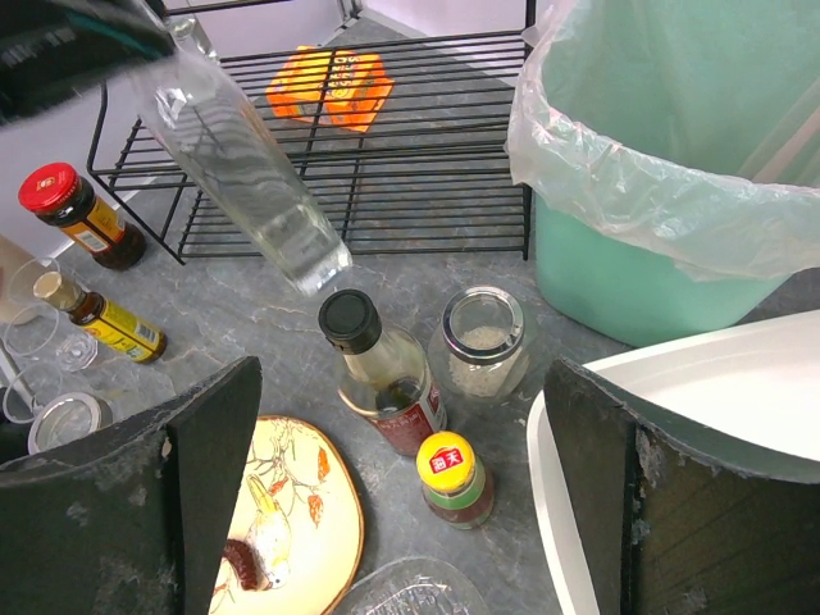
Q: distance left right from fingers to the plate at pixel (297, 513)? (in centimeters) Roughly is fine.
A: left: 10 cm
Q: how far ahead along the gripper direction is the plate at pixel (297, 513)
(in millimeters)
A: 67 mm
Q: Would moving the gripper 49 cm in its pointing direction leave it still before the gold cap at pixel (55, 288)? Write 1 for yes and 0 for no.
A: 0
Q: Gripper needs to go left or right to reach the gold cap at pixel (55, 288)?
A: left
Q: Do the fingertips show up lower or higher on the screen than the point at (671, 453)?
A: higher
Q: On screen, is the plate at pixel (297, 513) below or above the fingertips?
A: below
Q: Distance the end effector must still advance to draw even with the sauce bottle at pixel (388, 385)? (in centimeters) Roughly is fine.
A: 8 cm
